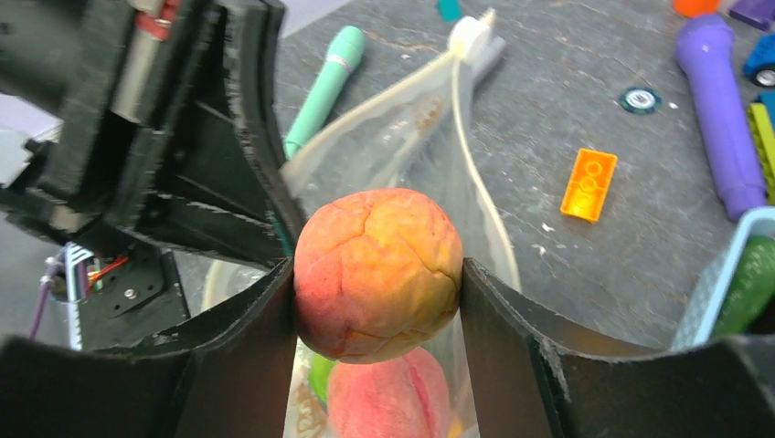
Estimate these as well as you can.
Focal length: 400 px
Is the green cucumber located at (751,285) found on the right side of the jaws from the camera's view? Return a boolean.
true
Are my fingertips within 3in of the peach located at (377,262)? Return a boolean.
true
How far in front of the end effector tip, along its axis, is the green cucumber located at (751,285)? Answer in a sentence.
The remaining forward travel before the fingers are even with the green cucumber located at (751,285) is 2.1in.
